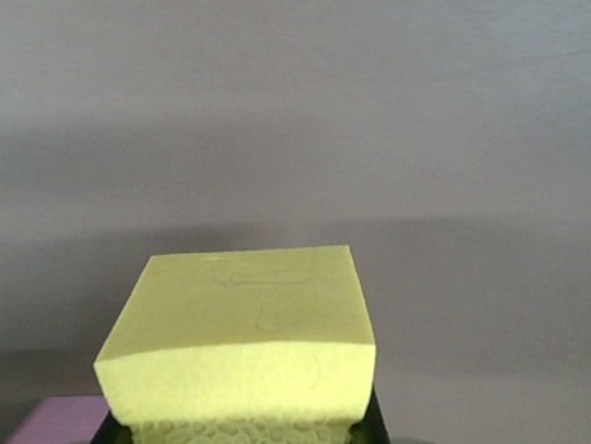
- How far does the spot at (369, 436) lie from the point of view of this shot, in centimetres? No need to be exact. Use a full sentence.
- The z-distance from the camera to the spot at (369, 436) is 13cm.
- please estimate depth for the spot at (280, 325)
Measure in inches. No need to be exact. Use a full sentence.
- The distance between the lens and the spot at (280, 325) is 5in.
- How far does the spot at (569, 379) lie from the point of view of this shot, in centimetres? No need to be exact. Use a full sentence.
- Looking through the camera, the spot at (569, 379) is about 28cm away.
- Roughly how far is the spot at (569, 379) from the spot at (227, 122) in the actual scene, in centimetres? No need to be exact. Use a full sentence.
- The Euclidean distance from the spot at (569, 379) to the spot at (227, 122) measures 19cm.
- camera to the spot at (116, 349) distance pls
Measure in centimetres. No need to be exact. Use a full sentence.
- The spot at (116, 349) appears at a camera distance of 13cm.
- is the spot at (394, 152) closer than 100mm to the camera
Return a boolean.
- false
